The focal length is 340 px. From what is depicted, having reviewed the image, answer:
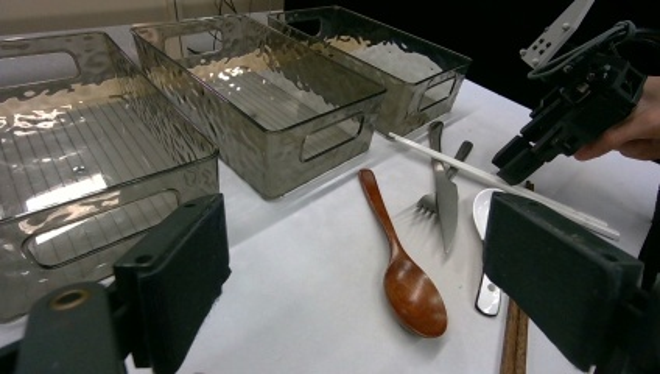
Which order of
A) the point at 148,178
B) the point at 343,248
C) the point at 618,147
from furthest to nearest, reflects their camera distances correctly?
the point at 618,147
the point at 343,248
the point at 148,178

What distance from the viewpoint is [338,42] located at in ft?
1.97

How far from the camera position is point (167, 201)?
29.0 centimetres

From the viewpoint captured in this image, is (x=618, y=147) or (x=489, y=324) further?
(x=618, y=147)

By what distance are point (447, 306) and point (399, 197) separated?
0.390 ft

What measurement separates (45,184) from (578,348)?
366 mm

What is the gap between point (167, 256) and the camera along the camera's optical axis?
0.07 meters

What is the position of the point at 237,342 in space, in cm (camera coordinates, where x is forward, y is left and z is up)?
(21.6, 6.0, -9.9)

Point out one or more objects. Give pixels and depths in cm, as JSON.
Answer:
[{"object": "wooden spoon", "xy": [405, 273], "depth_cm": 25.3}]

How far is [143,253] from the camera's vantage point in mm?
66

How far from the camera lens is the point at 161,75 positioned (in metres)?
0.37

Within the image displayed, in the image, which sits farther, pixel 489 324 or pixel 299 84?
pixel 299 84

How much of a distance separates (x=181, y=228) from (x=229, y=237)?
8.20 inches

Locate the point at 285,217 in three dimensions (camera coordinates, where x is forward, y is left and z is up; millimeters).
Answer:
(300, 39, -26)

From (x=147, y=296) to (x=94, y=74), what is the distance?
0.42 metres

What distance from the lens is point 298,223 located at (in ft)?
0.98

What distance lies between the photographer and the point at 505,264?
0.290ft

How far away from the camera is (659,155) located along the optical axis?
307 mm
